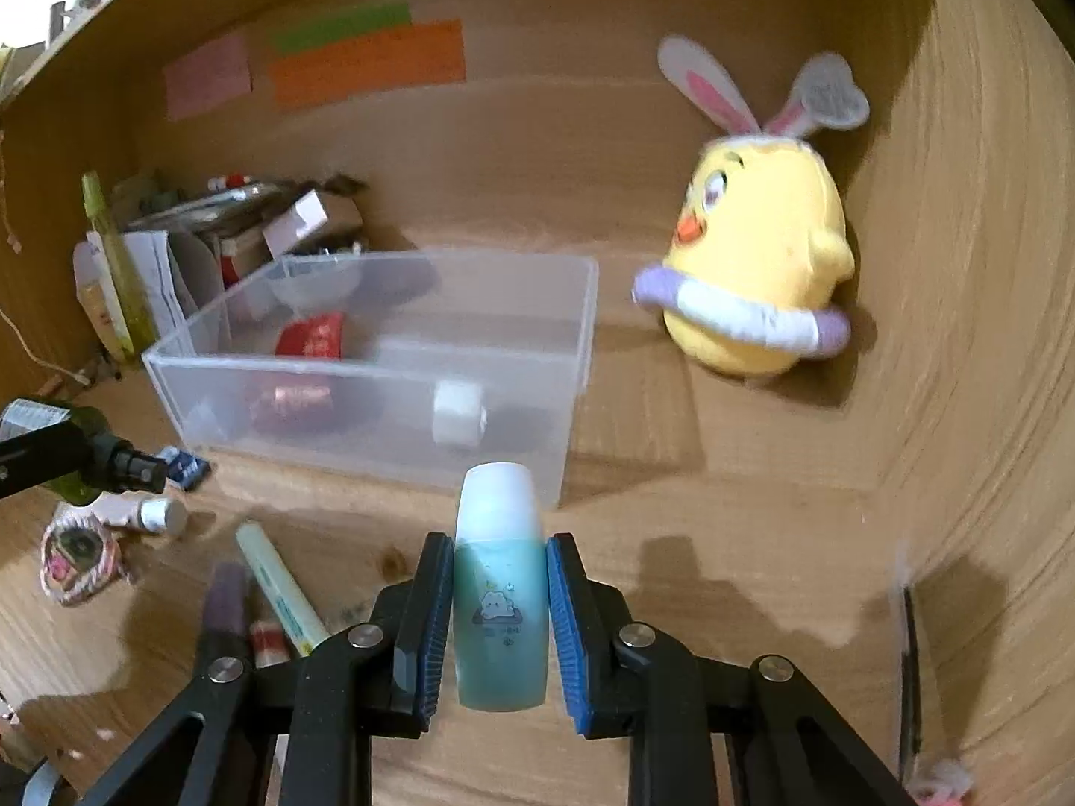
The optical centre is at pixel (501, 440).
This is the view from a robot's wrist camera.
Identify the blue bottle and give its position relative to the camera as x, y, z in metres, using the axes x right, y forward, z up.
(0.001, 0.108, -0.032)
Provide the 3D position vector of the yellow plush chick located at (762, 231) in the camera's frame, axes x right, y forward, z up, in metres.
(0.160, 0.223, 0.123)
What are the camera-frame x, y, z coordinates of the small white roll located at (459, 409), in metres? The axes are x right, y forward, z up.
(-0.015, 0.197, 0.011)
